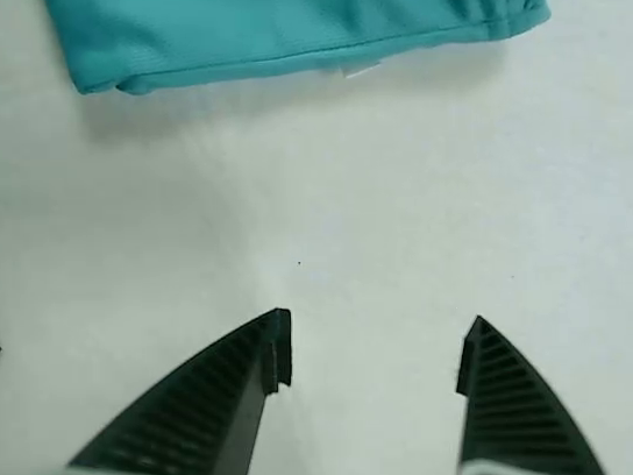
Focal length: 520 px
How much distance lies between the spot at (73, 378) and the spot at (340, 378), point to point?
A: 110 mm
B: 27 mm
C: 54 mm
D: 224 mm
A
Tell me the distance from the viewpoint to the spot at (580, 16).
A: 184 mm
B: 128 mm
A
If I'm looking through this camera, how far away is the spot at (73, 378)?
A: 218 mm
B: 365 mm
A
Depth reading at the spot at (617, 235)?
A: 202 mm
B: 98 mm
A
I'd like the distance from the camera to the spot at (158, 408).
A: 188 mm
B: 95 mm
C: 48 mm
B
Not the pixel distance, the real one: how far is the spot at (598, 112) from the spot at (158, 408)?
A: 180 mm
B: 96 mm
A
How far away from the viewer does the spot at (598, 112) sit?
A: 191 mm
B: 129 mm
C: 87 mm
A
Okay, the spot at (340, 378) versus the spot at (564, 427): which one's closer to the camera?
A: the spot at (340, 378)
B: the spot at (564, 427)
B
